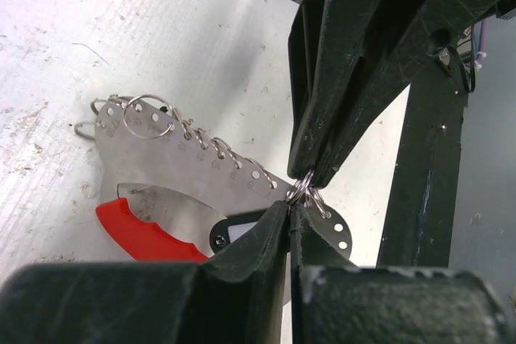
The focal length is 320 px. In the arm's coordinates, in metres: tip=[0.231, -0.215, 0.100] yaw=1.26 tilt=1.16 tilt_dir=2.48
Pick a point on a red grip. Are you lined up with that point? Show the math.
Red grip: at (139, 236)
Spot straight below the gripper: (213, 211)
Gap right in the picture ~ -0.052 m
Gap up in the picture ~ -0.015 m
Picture right, in the arm's axes = (cos(yaw), sin(yaw)) = (cos(1.26), sin(1.26)) = (0.306, 0.952)
Picture up, in the arm's axes = (-sin(yaw), cos(yaw)) = (-0.952, 0.306)
Move = gap right * picture right + gap up * picture up = -0.052 * (0.306, 0.952) + (-0.015) * (-0.952, 0.306) = (-0.002, -0.054) m
Goal = tip + move = (0.231, -0.215) + (-0.002, -0.054) = (0.229, -0.269) m
Distance to move = sqrt((-0.002)**2 + (-0.054)**2) = 0.054 m
Lined up (within 0.02 m)? 0.054 >= 0.02, so no
